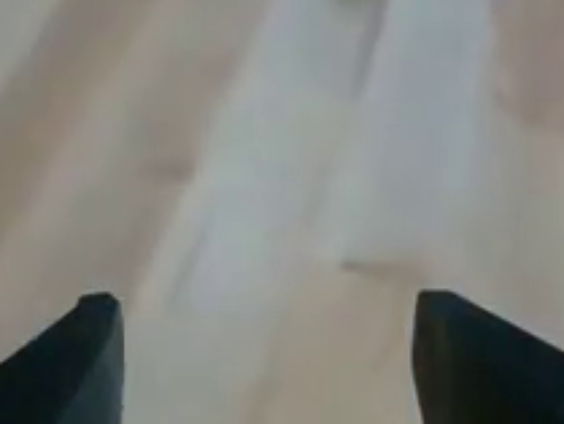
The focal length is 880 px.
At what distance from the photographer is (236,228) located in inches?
11.19

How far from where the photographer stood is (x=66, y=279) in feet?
0.855

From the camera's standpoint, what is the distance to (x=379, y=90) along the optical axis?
0.339 m

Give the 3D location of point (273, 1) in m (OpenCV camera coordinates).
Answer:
(-0.004, -0.087, 0.363)

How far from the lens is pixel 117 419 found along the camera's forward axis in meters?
0.097

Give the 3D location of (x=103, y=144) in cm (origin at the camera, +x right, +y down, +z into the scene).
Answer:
(-6.1, -2.3, 29.8)

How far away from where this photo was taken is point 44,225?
27.2 centimetres

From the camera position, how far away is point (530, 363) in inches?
3.42

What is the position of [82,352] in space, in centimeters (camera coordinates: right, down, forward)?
(-2.0, 1.4, 8.7)

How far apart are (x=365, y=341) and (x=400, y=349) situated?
0.011 metres

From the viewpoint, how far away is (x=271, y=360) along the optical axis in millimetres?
256

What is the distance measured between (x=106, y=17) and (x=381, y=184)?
0.127 metres

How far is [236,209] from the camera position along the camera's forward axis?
0.289 meters

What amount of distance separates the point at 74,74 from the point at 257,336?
124 millimetres

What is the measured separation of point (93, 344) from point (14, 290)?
0.178m

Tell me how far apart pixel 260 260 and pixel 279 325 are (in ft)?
0.079

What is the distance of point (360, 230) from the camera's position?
0.959 ft
